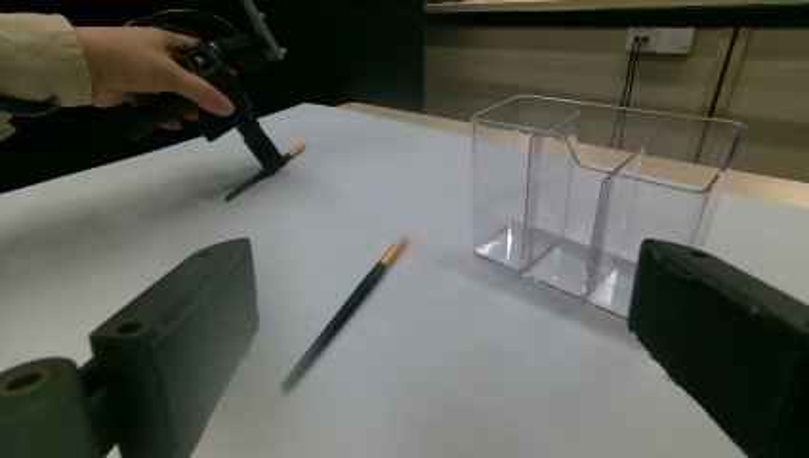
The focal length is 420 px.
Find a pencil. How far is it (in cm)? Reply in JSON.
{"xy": [369, 281], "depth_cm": 27.2}
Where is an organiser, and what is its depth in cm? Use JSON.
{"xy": [596, 176], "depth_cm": 20.7}
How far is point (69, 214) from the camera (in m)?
0.413
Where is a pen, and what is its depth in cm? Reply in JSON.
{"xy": [298, 147], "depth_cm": 49.9}
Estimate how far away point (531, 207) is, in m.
0.244
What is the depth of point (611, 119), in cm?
24.6
